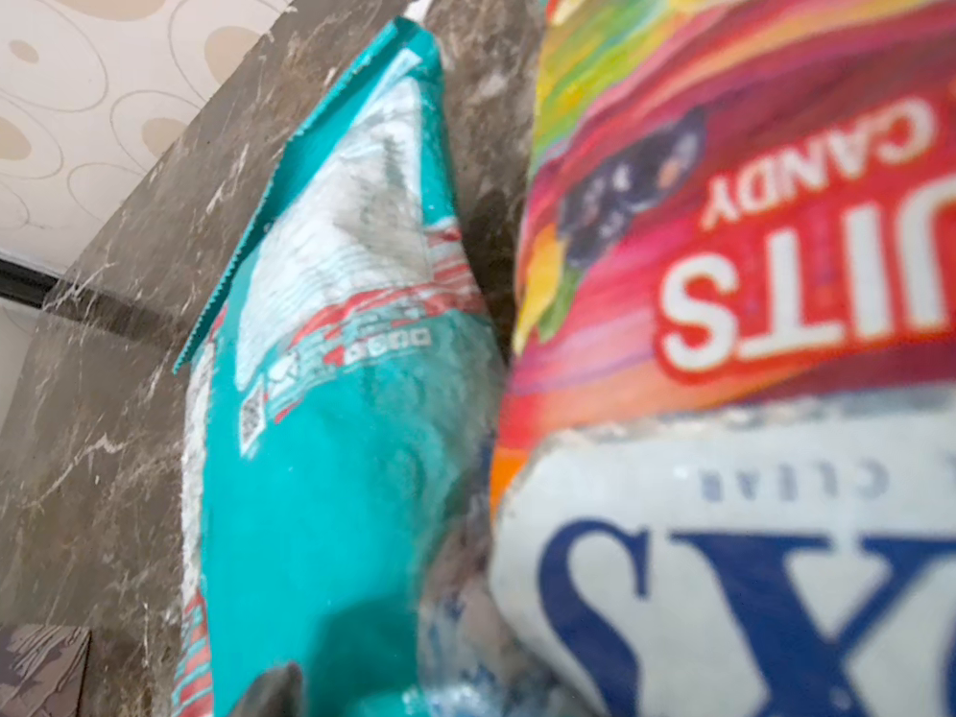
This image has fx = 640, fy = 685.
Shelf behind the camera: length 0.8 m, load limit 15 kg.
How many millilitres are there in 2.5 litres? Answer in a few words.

2,500 millilitres

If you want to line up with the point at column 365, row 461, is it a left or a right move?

left

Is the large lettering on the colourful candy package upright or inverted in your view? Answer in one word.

Inverted

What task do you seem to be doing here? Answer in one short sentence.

I seem to be handling or reaching for packaged goods on a marbled surface.

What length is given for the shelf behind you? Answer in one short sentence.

The shelf's length is given as 0.8 m.

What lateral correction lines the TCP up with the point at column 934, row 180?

3.7 centimetres to the right

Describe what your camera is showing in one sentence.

A teal packet with white and red printed areas lies on a dark marbled surface beside a colourful fruit candy package that is very close to the camera.

